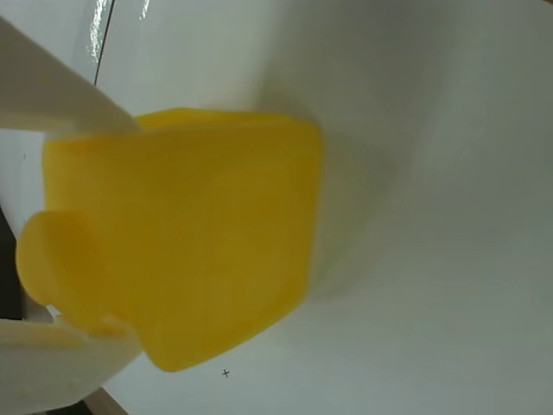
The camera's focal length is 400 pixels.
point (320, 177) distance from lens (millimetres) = 158
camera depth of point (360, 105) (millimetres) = 142
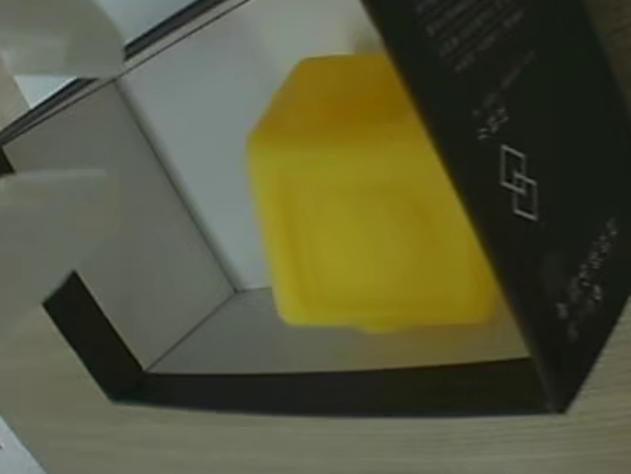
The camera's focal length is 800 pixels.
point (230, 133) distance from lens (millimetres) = 278
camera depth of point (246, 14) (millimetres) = 245
